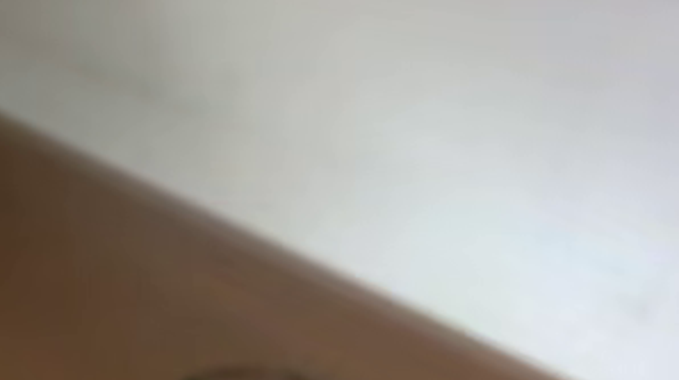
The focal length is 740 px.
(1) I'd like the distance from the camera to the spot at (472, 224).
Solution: It's 73.2 cm away.
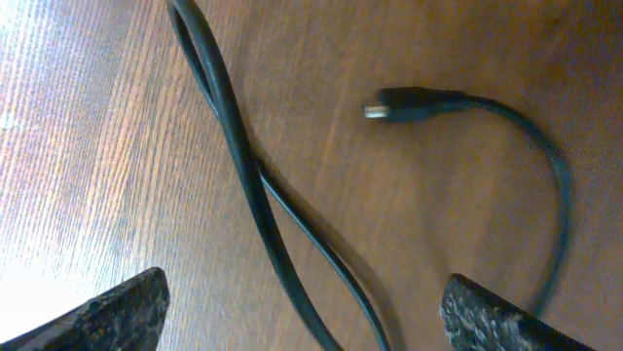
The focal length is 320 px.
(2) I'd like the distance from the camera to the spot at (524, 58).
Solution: It's 17.4 cm away.
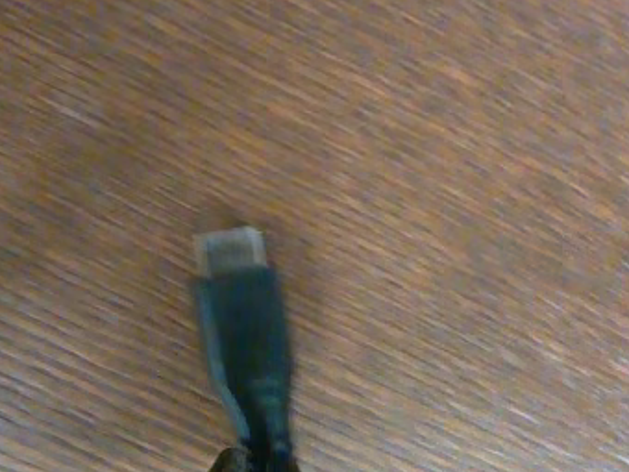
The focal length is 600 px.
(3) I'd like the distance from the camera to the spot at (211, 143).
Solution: It's 11.3 cm away.
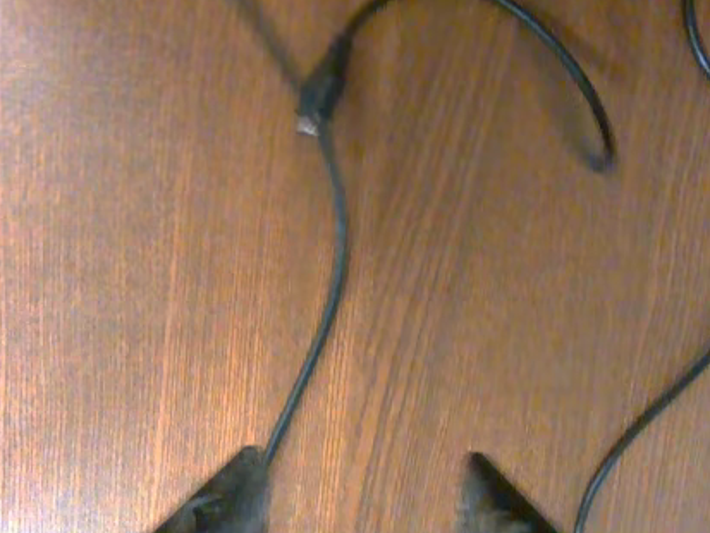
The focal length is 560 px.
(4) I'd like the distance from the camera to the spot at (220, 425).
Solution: It's 28.8 cm away.
